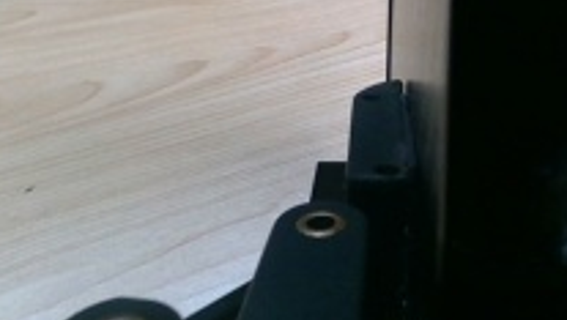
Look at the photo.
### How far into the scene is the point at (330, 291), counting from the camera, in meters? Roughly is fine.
0.07 m from the camera.

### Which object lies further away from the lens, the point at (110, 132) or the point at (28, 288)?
Probably the point at (110, 132).

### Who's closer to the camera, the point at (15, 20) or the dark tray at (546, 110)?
It's the dark tray at (546, 110).

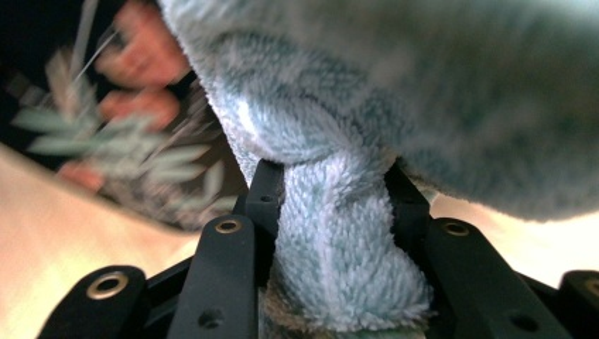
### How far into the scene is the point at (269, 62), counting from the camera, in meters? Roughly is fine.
0.07 m from the camera.

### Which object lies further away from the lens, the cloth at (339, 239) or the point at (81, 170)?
Probably the point at (81, 170).

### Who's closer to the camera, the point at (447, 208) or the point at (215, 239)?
It's the point at (215, 239).

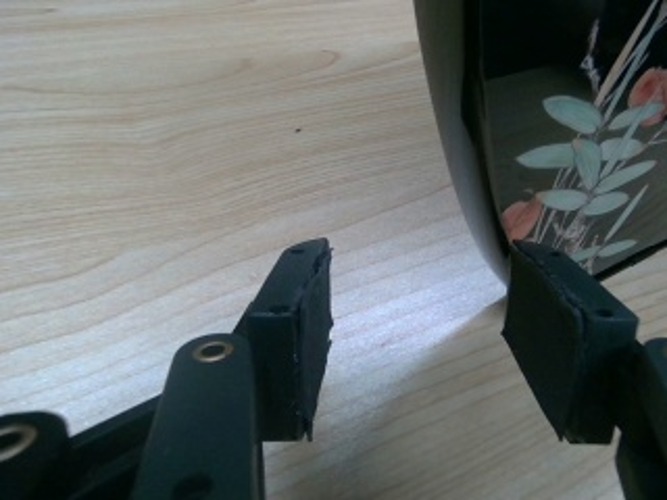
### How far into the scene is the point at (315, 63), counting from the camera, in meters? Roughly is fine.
0.21 m from the camera.

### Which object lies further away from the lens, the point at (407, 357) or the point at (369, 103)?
Probably the point at (369, 103).

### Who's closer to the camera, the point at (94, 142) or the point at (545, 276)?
It's the point at (545, 276).

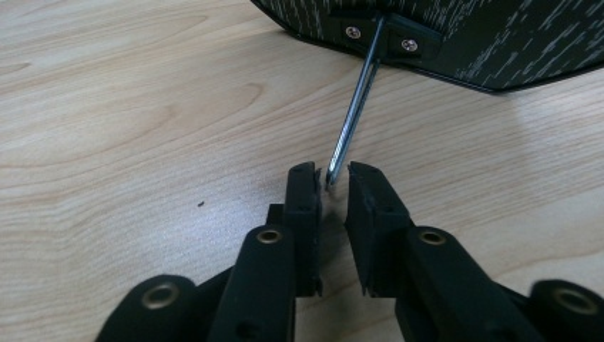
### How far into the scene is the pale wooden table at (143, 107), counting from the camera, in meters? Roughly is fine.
0.15 m from the camera.

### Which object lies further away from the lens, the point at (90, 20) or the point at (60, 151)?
Probably the point at (90, 20).

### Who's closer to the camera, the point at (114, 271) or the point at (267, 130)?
It's the point at (114, 271).

